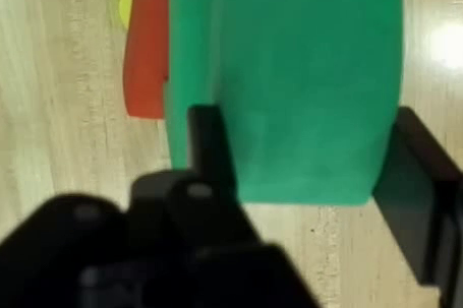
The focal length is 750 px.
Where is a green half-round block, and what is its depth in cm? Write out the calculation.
Pixel: (308, 14)
Edges: (210, 42), (402, 47)
Apparent size = sqrt((402 - 210)^2 + (47 - 42)^2) = 192 px
Physical size ≈ 4.0 cm
Distance = focal length * physical size / apparent size = 750 * 4.0 / 192 = 15.6 cm
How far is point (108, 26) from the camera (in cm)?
52.3
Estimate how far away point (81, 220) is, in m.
0.114
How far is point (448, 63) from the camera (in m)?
0.565
